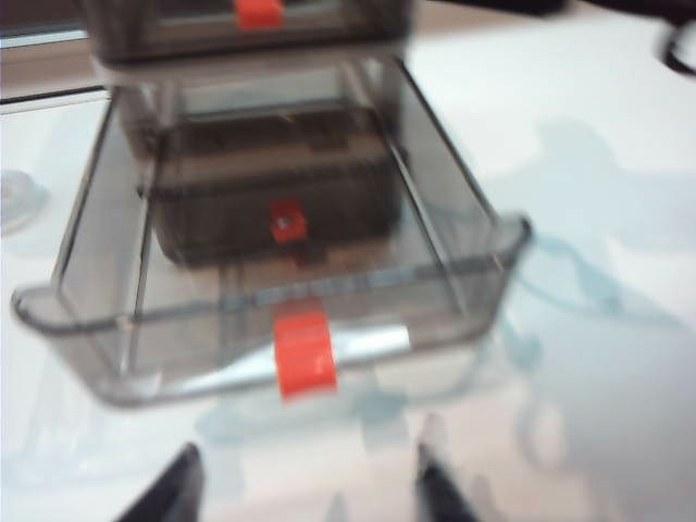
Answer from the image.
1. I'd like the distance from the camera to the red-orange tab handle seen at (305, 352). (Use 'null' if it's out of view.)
0.127 m
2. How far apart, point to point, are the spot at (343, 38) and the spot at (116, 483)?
0.196 m
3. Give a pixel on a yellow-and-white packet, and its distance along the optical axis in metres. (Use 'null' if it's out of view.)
null
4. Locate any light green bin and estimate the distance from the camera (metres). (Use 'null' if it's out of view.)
null
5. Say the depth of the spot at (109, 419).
0.204 m
